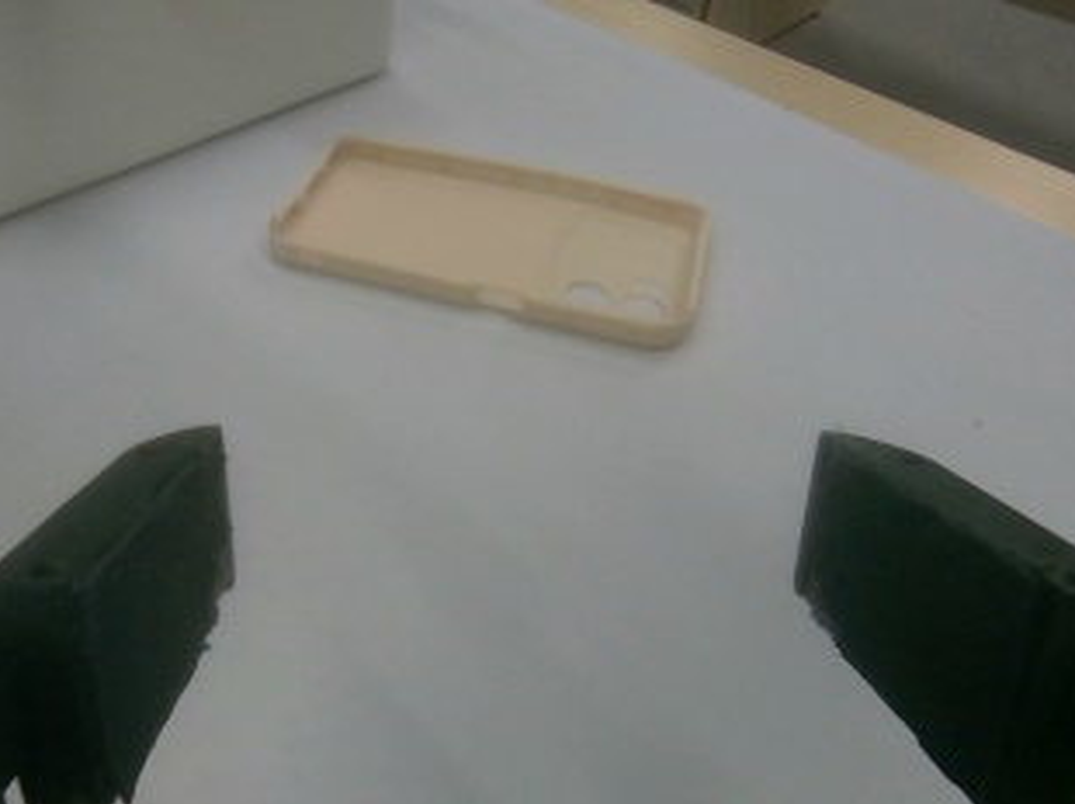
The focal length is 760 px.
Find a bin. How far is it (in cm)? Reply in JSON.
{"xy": [8, 91], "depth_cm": 27.0}
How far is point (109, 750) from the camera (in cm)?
6.8
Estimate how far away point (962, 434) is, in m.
0.232
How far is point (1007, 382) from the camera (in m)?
0.244
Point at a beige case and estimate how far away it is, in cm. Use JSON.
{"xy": [501, 216], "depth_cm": 30.3}
